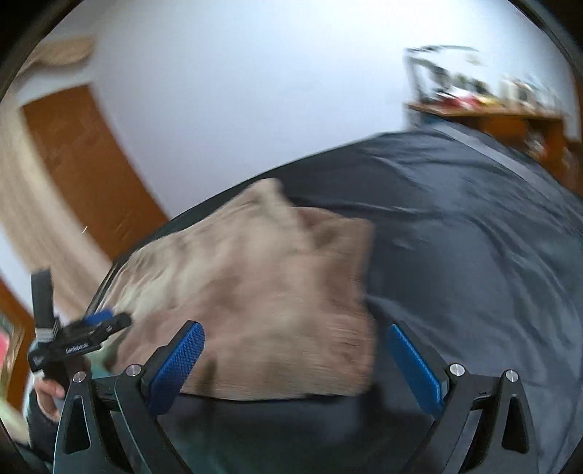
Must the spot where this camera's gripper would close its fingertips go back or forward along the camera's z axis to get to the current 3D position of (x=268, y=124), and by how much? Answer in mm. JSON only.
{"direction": "forward", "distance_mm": 1173}

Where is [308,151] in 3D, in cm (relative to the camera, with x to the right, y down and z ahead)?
(7.6, -69.5, 142.6)

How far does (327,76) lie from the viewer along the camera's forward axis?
107.8 centimetres

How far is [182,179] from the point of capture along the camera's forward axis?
5.086 ft

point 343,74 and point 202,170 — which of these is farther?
point 202,170

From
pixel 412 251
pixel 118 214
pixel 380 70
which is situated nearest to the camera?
pixel 412 251

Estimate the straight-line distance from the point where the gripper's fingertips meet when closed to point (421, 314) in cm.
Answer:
8.5

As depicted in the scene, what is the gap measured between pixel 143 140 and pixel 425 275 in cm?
194.4

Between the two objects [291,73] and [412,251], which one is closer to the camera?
[412,251]

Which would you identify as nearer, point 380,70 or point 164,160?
point 380,70

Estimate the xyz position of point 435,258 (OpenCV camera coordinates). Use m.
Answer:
(0.116, 0.003, 0.164)

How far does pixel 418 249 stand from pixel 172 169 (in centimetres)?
182.0

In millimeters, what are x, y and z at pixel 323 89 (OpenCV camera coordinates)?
(164, -1039, 1141)

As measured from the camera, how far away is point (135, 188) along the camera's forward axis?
144.3 centimetres

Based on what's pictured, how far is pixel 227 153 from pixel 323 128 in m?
0.682

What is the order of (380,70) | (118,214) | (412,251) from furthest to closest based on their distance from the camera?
1. (118,214)
2. (380,70)
3. (412,251)

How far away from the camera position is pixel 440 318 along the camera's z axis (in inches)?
5.00

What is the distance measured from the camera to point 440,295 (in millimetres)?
139

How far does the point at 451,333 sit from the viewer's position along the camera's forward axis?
4.56 inches

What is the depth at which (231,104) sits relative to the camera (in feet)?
3.923

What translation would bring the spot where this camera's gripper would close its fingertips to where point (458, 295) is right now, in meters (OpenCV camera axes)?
(0.116, -0.006, 0.003)

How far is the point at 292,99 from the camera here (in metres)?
1.190

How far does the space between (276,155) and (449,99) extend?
1.208 m

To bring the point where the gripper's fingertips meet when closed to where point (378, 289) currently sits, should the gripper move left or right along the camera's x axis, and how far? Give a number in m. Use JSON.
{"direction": "right", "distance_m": 0.061}

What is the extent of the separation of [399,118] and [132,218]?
208.4 cm

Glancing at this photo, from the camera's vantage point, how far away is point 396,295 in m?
0.155

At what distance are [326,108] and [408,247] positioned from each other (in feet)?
4.601
